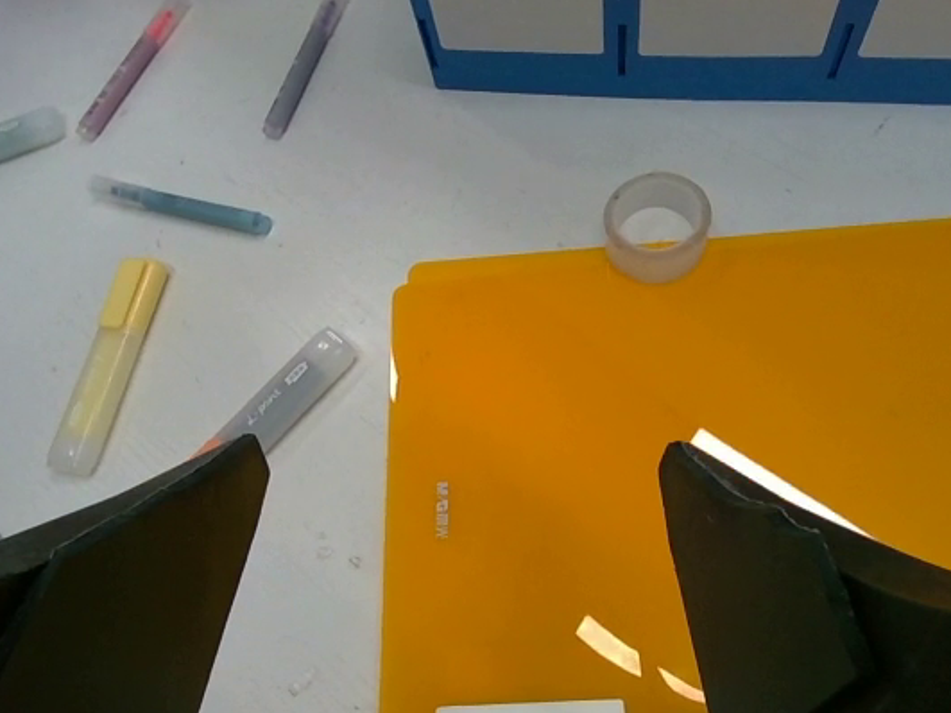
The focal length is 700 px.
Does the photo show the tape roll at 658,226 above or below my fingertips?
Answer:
Above
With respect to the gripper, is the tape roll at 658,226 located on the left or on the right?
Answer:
Right
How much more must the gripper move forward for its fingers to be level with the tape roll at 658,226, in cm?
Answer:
~19.6 cm
